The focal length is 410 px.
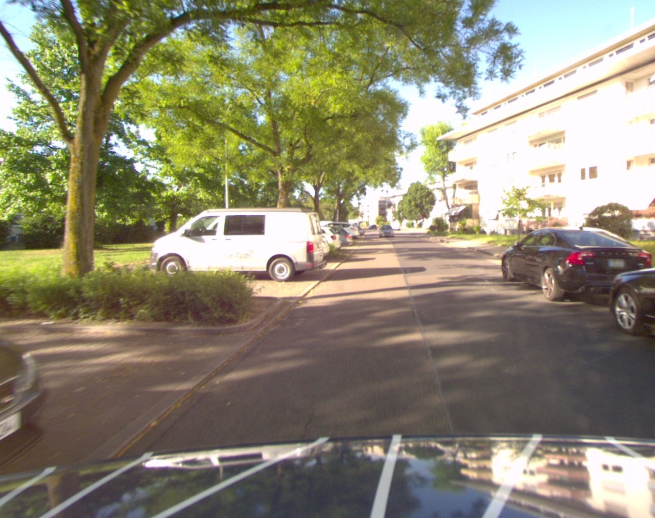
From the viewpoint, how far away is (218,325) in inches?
262

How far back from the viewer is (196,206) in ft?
109

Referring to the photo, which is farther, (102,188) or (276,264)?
(102,188)

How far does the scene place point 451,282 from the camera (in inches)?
412

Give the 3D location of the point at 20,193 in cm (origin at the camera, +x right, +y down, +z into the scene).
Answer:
(-1449, -330, 2277)

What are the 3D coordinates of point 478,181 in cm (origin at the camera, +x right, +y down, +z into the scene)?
(1750, -887, 4507)

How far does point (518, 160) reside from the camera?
36969 millimetres

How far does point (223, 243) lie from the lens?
11.9 m

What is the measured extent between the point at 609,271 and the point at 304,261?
7.41 m

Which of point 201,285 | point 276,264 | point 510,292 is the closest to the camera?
point 201,285

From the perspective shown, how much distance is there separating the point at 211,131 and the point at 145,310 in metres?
11.0

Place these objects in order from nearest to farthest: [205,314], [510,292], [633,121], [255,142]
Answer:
1. [205,314]
2. [510,292]
3. [255,142]
4. [633,121]

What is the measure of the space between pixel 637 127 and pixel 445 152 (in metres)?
27.9

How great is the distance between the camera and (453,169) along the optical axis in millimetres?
50751

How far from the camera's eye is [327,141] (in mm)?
15346

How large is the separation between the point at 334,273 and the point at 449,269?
3.95 meters

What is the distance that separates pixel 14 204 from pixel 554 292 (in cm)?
2854

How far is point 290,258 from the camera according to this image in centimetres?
1156

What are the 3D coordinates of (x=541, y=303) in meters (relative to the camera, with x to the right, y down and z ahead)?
(4.18, 0.88, 7.55)

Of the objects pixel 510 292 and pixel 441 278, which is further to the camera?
pixel 441 278

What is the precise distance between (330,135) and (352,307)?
9.60 meters

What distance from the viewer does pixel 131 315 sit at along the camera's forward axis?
7064 mm
